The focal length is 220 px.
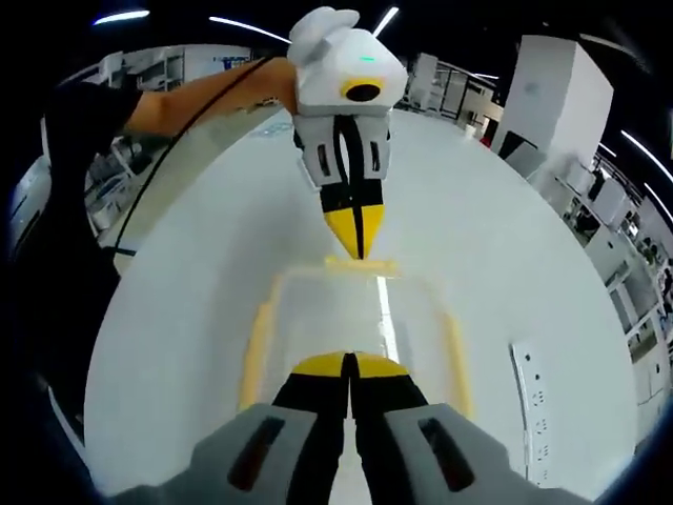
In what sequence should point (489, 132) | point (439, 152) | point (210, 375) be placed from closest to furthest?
point (210, 375) → point (439, 152) → point (489, 132)

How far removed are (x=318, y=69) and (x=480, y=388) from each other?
0.317 metres

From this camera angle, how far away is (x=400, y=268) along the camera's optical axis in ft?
0.937

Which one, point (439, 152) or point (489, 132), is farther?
point (489, 132)

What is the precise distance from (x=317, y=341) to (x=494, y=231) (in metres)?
0.396

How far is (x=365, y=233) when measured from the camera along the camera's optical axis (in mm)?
182

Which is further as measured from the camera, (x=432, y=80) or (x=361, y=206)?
(x=432, y=80)

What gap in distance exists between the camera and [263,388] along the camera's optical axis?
0.167 metres

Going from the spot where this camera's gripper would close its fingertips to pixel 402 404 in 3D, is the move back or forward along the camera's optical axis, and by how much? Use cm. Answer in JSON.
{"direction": "back", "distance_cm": 6.4}

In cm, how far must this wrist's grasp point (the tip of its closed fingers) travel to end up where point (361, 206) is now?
10.9

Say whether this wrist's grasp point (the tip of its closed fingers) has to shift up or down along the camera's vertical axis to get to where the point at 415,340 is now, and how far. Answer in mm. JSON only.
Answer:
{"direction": "down", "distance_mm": 34}

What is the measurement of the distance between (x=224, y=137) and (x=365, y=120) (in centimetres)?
347.0

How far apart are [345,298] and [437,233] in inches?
8.00

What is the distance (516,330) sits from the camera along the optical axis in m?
0.230

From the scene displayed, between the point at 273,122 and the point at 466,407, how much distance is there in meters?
0.970

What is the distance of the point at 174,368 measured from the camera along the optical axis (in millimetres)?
155

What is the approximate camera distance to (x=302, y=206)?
1.161 ft

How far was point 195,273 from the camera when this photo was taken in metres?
0.239

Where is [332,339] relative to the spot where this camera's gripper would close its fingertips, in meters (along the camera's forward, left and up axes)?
(0.084, 0.027, -0.027)

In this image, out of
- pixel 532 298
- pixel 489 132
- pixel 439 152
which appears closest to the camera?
pixel 532 298

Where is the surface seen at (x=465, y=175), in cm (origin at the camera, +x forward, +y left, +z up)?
(56.6, -35.0, 24.6)

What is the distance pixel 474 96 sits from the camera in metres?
4.037

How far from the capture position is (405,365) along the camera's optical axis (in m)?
0.199

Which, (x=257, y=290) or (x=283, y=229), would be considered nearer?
(x=257, y=290)

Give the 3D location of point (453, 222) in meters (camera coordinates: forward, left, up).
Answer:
(0.378, -0.196, 0.065)

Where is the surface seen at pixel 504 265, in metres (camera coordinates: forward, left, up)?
(0.317, -0.270, -0.015)

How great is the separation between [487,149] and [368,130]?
1188 millimetres
